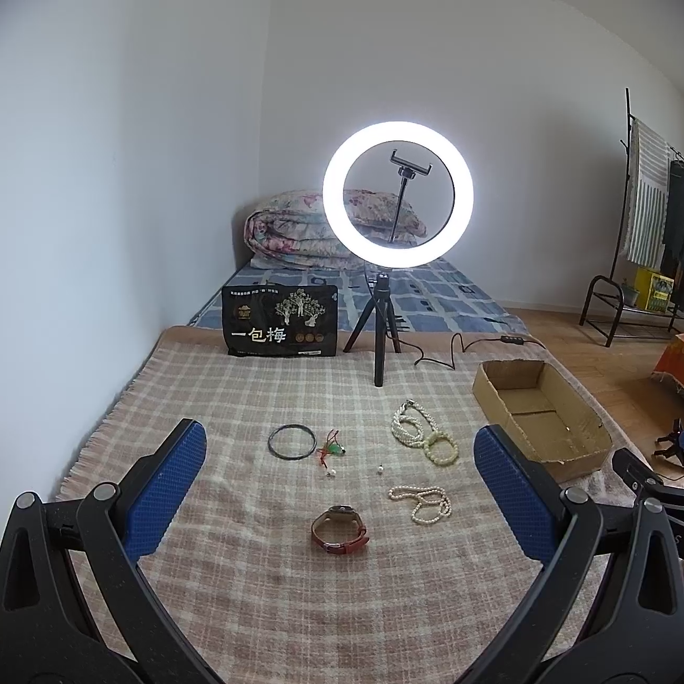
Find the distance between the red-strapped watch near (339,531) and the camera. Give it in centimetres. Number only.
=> 32.2
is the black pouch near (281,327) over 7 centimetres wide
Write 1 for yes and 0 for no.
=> 1
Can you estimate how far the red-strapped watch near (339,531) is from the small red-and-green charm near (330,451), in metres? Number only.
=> 0.131
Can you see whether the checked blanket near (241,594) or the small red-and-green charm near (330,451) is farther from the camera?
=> small red-and-green charm
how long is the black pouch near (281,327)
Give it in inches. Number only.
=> 9.3
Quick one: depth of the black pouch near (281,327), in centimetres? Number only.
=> 64.5
